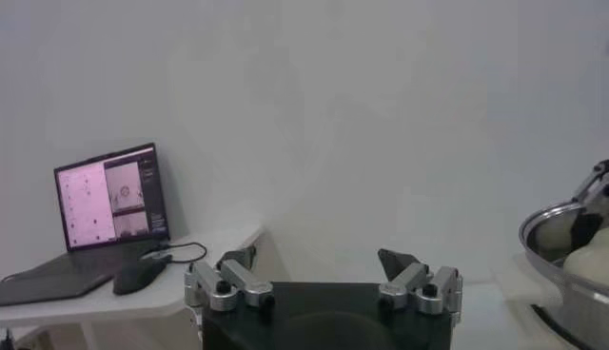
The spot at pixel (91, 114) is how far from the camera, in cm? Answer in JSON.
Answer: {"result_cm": 87.3}
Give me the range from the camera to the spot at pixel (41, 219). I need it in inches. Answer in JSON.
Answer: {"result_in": 38.2}
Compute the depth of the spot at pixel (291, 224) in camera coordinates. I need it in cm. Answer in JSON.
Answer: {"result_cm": 76.1}
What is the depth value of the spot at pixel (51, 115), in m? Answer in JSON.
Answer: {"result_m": 0.909}
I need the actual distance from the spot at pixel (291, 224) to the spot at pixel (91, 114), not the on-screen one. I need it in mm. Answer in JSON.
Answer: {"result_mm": 646}
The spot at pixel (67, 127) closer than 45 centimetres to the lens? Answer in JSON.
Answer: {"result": false}
